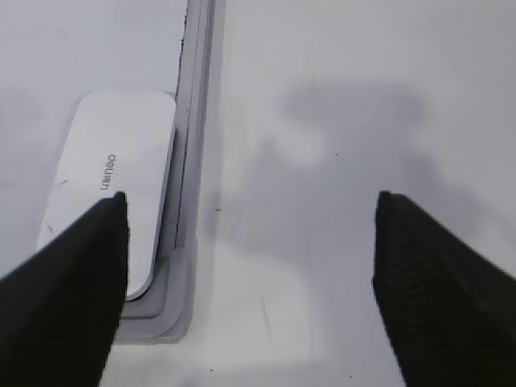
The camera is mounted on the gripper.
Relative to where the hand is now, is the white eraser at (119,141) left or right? left
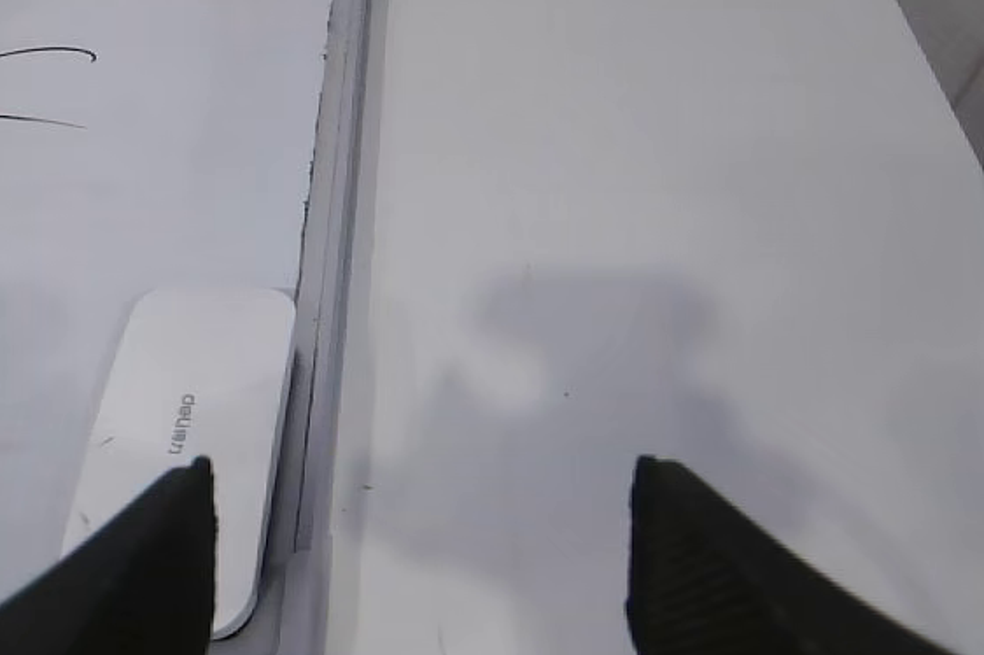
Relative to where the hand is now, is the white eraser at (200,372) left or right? left
